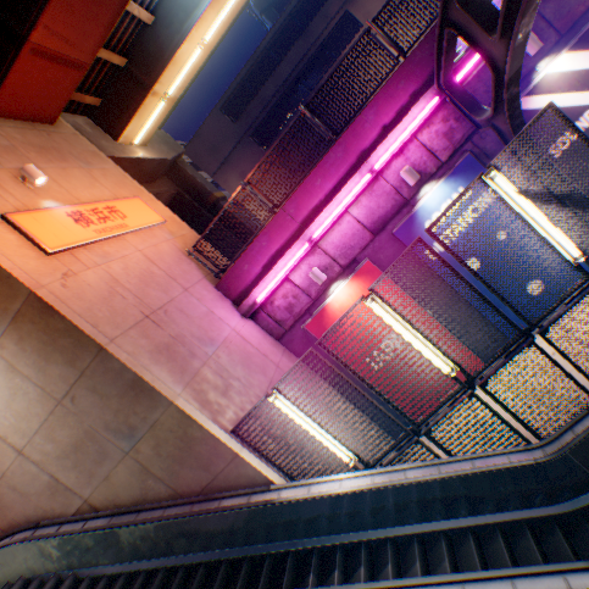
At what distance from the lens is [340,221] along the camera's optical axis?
32.3 ft

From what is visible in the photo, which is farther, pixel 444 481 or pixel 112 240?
pixel 112 240

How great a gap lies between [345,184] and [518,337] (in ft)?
17.5

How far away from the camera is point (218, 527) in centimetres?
727

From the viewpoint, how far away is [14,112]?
409 inches

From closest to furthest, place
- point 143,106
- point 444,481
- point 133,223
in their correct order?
1. point 444,481
2. point 133,223
3. point 143,106

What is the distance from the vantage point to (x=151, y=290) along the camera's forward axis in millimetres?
9125

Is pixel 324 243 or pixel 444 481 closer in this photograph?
pixel 444 481

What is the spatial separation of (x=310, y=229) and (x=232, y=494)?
235 inches

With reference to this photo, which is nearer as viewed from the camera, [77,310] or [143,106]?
[77,310]

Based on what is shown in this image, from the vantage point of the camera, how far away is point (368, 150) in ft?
30.3

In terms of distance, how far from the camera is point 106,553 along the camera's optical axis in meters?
7.90

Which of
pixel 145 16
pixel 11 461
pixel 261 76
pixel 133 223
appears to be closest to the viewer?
pixel 11 461

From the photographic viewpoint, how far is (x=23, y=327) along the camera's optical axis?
7.28m

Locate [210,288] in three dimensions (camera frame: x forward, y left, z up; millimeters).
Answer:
(10921, 2240, 224)

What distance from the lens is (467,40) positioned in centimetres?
510

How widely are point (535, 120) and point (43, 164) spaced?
10.8 metres

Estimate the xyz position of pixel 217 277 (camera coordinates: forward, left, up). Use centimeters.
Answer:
(1165, 219, 56)

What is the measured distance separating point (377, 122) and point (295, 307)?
524 cm

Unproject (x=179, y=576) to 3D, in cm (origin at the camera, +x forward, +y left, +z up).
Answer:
(741, 194, -484)

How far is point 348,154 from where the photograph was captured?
935cm

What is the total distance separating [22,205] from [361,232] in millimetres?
7400

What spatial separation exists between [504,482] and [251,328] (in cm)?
679
